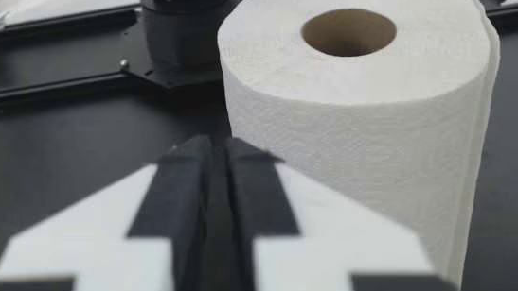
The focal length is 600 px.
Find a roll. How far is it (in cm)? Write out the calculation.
Pixel: (361, 71)
Endpoints: (225, 90), (484, 135)
Apparent span = sqrt((484 - 225)^2 + (135 - 90)^2) = 263 px
Real span ≈ 13.8 cm
Distance from the camera = focal length * real span / apparent span = 600 * 13.8 / 263 = 31.5 cm
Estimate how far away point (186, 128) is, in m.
0.784
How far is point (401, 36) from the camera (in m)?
0.313
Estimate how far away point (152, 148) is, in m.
0.760
